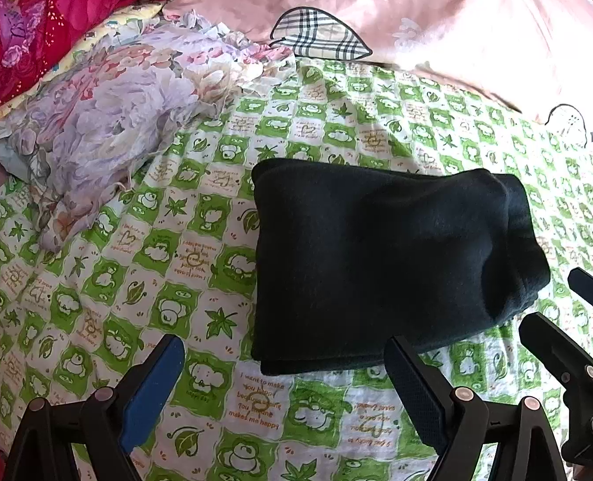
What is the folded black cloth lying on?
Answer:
A green and white patterned sheet
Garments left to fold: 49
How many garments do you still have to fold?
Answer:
49 garments
Give me the direct distance from the green-and-white checked bedsheet @ (210,411) to the folded dark pants @ (382,266). (Unit: cm)
Answer:
~14.9 cm
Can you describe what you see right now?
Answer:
I see a dark folded piece of fabric on a green and white printed sheet, with a crumpled floral cloth at the upper left, pink fabric along the top and black gripper parts along the lower edge.
Compute the depth of the green-and-white checked bedsheet @ (210,411) in camera coordinates. (Unit: cm)
Answer:
~14.9 cm
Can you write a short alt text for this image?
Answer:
A folded black garment lies on a green and white patterned sheet with robot grippers in the foreground.
Checking: how far is the spot at pixel (206,410) from my camera right now (cm)?
Answer:
~14.9 cm
Can you tell if the crumpled floral cloth @ (114,130) is more than 10 cm away from the camera? Reply YES or NO.
Answer:
YES
